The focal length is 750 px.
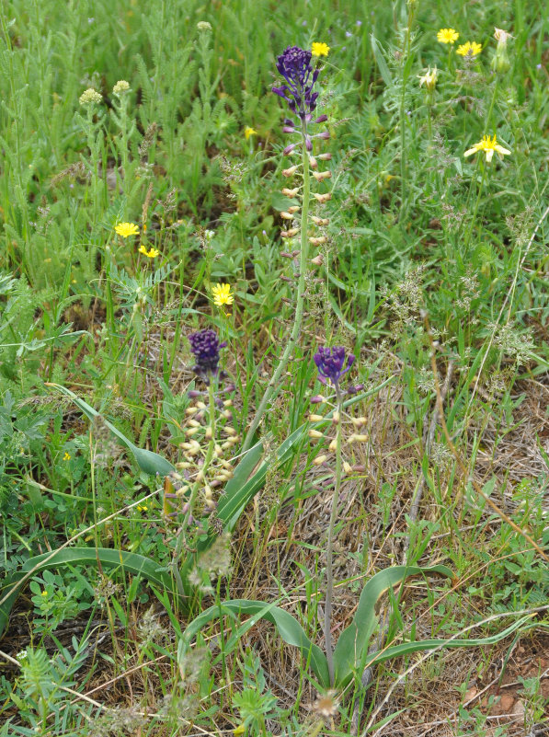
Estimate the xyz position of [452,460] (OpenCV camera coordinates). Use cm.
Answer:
(64, 33, 268)

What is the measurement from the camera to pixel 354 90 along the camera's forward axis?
3855mm

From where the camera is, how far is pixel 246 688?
204cm

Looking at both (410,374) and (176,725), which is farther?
(410,374)

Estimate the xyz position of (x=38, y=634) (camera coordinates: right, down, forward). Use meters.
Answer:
(-0.77, 0.86, 2.44)

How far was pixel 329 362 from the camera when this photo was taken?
6.13 ft

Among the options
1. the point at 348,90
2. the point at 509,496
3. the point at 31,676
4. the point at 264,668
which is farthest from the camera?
the point at 348,90

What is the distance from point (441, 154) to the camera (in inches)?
123

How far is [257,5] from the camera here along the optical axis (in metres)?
4.21

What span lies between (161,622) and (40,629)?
0.39 meters

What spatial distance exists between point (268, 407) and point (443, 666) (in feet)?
3.73

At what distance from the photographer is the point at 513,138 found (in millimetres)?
3549

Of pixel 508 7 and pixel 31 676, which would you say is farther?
pixel 508 7

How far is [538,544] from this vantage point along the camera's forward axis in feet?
8.19

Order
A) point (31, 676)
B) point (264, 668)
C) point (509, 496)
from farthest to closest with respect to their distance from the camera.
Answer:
point (509, 496)
point (264, 668)
point (31, 676)

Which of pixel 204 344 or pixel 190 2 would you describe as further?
pixel 190 2

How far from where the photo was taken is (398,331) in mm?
2705

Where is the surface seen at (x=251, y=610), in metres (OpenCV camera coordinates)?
(-0.07, 0.71, 2.21)

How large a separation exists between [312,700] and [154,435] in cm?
107

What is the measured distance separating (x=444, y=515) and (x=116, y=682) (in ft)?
3.91

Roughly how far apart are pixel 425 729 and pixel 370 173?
239cm

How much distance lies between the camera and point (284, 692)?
2338 millimetres

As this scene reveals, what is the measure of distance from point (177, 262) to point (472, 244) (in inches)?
53.0
